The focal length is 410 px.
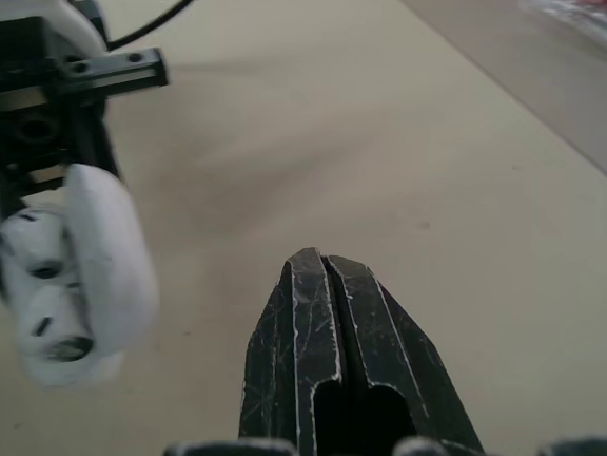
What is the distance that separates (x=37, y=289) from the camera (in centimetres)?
10.2

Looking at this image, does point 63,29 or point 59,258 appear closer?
point 59,258

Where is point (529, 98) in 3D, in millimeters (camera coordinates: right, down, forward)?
(158, -90, 286)

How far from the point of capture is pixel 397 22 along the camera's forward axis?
1.063ft

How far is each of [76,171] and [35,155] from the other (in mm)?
58

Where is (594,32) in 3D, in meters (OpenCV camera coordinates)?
(0.217, -0.146, 0.304)

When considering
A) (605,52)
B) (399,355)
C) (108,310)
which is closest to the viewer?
(399,355)

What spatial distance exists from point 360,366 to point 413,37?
31.3cm

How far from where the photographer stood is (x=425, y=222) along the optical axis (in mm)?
235

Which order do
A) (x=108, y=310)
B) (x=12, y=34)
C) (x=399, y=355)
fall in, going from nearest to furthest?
(x=399, y=355) → (x=108, y=310) → (x=12, y=34)

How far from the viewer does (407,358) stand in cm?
6.4

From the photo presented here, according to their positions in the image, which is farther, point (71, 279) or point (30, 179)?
point (30, 179)

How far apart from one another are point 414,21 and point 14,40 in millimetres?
287

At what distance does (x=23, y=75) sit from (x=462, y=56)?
0.284m

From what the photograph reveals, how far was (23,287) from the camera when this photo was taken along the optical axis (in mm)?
102

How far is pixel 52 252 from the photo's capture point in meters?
0.103

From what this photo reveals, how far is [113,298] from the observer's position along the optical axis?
3.79 inches

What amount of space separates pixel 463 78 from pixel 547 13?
10.4 centimetres

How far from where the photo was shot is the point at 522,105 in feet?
0.929

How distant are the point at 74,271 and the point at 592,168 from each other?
0.289 meters

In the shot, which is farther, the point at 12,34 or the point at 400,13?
the point at 400,13

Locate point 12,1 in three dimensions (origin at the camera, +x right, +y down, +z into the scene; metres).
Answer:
(-0.103, -0.080, 0.141)

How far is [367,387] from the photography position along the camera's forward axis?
0.061 meters
